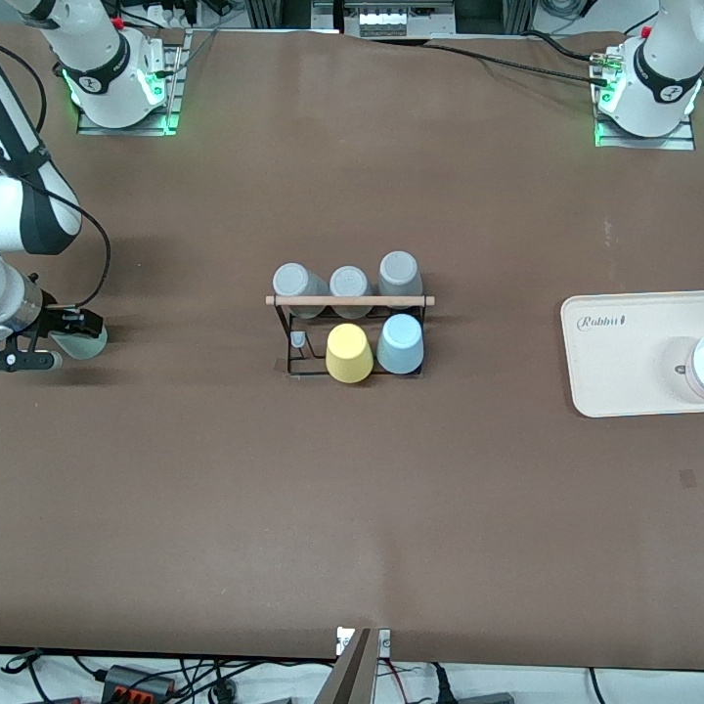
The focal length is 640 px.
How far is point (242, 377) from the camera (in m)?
1.106
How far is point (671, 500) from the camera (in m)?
1.036
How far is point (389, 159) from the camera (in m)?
1.235
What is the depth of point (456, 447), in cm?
106.5
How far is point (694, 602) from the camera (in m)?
0.985
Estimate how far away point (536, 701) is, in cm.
94.5
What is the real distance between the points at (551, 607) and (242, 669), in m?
0.480
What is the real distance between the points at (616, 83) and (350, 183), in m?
0.560
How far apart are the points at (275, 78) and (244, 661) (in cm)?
108.6
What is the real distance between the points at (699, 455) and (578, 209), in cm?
49.1
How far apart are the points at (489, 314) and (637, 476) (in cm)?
36.6
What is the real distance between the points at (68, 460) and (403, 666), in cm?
63.3
